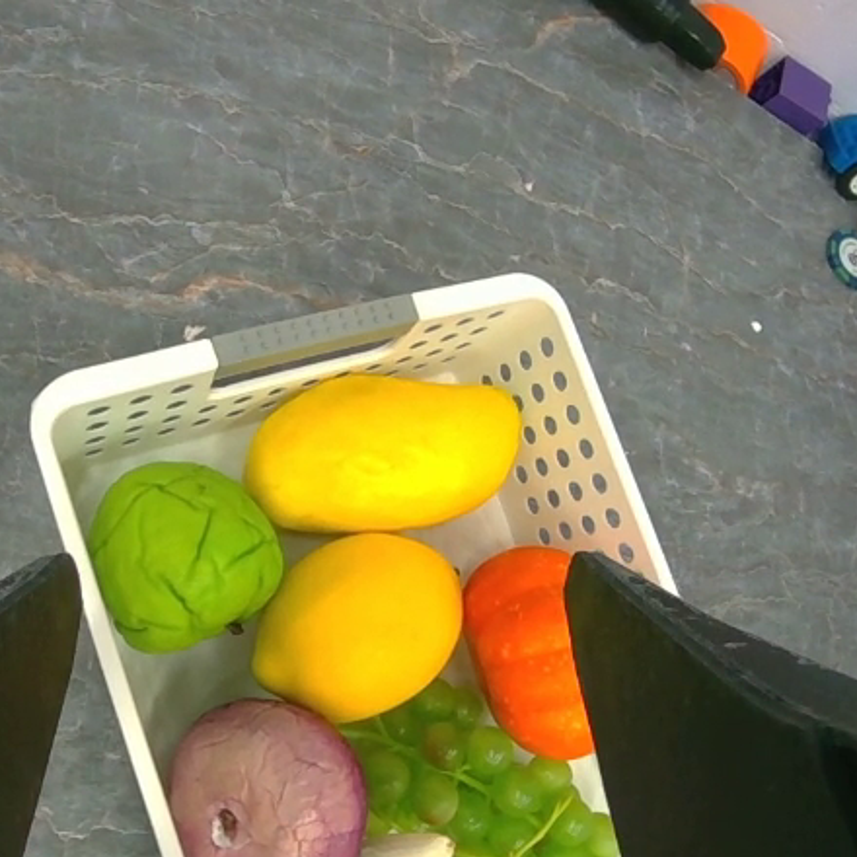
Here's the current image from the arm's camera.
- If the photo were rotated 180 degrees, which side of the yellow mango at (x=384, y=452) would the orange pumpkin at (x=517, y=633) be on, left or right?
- left
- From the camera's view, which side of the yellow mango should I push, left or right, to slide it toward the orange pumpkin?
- left
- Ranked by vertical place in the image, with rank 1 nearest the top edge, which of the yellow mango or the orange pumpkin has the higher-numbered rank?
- the orange pumpkin
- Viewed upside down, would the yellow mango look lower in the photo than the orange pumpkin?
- yes
